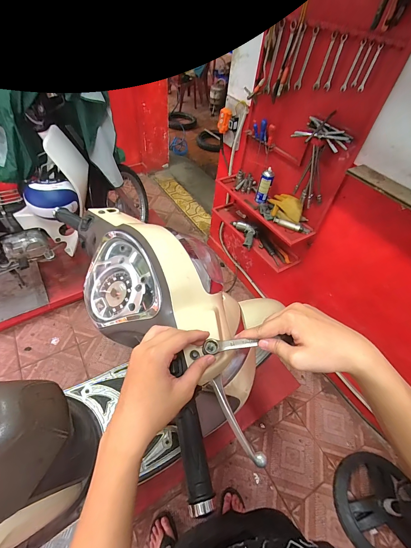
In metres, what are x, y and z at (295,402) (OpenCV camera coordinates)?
(0.483, 0.691, 1.434)

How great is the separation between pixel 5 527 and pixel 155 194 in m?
2.29

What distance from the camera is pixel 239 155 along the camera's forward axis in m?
1.47

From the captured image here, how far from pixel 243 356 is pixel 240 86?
1.31 m

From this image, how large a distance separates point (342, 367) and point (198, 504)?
8.88 inches

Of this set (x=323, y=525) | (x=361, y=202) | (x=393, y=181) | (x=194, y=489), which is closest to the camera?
(x=194, y=489)

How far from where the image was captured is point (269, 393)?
54.68 inches

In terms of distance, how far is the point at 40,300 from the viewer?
1.61m

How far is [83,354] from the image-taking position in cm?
151.4

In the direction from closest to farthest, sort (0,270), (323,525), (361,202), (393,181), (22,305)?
(393,181) → (361,202) → (323,525) → (0,270) → (22,305)

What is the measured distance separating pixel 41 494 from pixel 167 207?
2.10 metres

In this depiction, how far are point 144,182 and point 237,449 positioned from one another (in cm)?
219.7

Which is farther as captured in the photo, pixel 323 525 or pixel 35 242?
pixel 35 242

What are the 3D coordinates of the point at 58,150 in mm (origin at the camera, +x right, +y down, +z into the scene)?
(-667, -560, 1208)

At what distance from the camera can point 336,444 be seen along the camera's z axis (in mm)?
1324

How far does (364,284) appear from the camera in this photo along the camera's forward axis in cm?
118.5

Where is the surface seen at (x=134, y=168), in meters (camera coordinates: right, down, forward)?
(-0.702, -1.047, 2.630)

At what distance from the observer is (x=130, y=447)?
0.870 ft

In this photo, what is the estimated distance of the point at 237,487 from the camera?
1183mm

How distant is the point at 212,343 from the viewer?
14.23 inches

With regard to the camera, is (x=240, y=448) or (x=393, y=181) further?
(x=240, y=448)

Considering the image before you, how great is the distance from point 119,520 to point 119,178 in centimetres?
141.5

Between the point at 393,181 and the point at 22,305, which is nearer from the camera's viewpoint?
the point at 393,181
